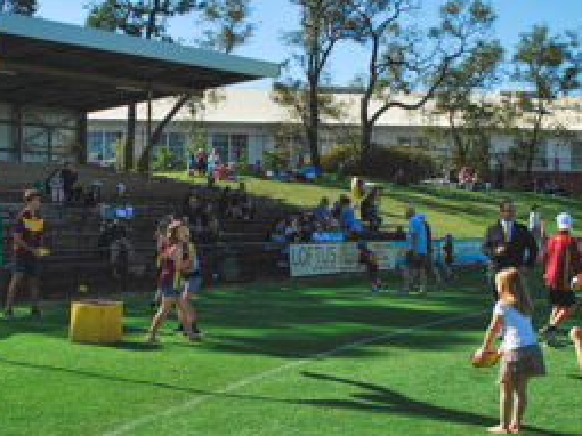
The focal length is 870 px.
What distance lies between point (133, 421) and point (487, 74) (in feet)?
153

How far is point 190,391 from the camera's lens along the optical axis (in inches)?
361

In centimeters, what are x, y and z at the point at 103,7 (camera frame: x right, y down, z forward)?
(-999, -1116, 4585)

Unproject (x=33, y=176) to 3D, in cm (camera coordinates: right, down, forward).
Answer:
(-917, -146, 3024)

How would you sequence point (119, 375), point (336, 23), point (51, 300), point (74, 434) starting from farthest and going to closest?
1. point (336, 23)
2. point (51, 300)
3. point (119, 375)
4. point (74, 434)

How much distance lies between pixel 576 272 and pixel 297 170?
117ft

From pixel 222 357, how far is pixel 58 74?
1927cm

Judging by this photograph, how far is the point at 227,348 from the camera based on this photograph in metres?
12.0

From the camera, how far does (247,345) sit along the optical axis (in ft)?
40.4

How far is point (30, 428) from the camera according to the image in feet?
24.4

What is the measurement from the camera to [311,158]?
49691mm

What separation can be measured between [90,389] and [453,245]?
17.6m

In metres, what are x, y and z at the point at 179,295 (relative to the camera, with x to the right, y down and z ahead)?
(-1.59, 1.10, 12.17)

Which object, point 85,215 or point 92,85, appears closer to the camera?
point 85,215

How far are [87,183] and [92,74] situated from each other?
3848mm

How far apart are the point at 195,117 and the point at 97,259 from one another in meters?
36.5

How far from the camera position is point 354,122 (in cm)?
5686

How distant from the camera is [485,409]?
8.75 m

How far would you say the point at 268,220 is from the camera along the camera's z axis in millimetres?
26887

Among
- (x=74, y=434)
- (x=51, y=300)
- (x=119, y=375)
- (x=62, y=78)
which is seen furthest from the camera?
(x=62, y=78)

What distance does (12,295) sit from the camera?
1404 cm

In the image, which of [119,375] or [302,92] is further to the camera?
[302,92]
